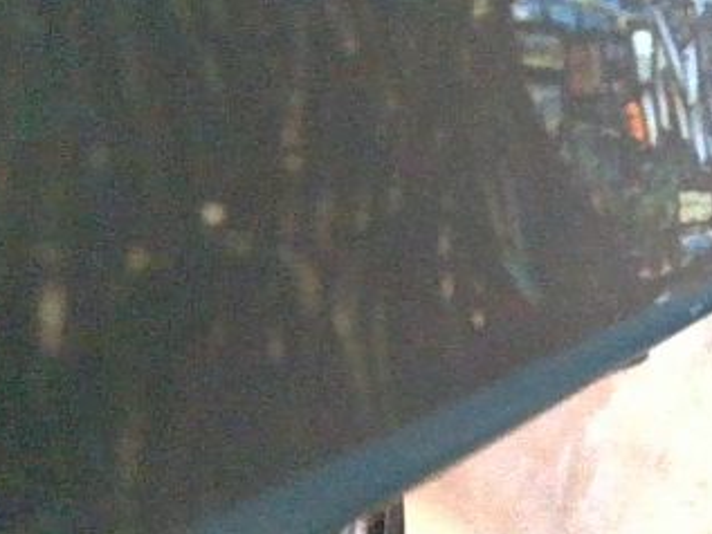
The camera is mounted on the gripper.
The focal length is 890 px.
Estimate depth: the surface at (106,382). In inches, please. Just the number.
1.5
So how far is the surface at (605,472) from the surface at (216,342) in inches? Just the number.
9.0
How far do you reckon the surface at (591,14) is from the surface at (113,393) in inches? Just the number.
1.9
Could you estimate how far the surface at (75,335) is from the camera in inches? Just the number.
1.5
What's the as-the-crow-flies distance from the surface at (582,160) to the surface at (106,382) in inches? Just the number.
1.6
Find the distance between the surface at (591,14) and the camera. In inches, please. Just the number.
2.7
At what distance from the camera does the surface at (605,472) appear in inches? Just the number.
9.8
